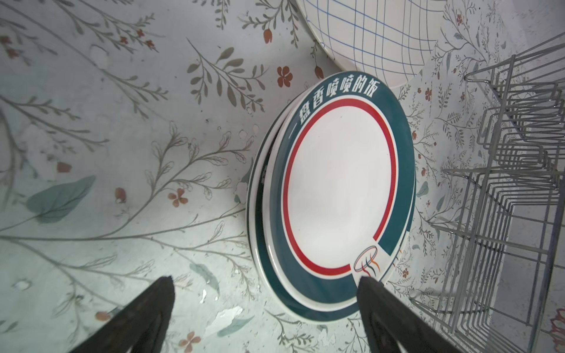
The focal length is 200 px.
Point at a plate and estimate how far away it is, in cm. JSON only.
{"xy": [340, 186], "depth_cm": 18.8}
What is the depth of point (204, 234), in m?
0.145
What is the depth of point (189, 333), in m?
0.146
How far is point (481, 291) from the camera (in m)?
0.396
